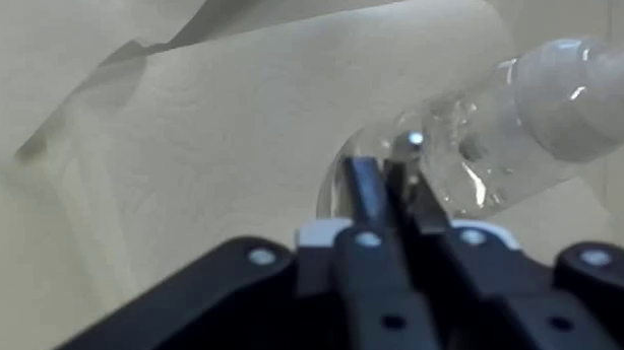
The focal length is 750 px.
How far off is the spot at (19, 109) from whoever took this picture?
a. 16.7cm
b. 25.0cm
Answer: b
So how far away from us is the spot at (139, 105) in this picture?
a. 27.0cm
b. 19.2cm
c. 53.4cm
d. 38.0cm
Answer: a
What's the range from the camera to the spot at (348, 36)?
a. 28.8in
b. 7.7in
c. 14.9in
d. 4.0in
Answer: c
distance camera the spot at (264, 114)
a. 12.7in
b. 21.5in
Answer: a
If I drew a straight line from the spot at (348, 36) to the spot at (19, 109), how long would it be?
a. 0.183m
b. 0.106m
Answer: a
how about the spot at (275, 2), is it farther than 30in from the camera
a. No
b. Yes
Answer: a
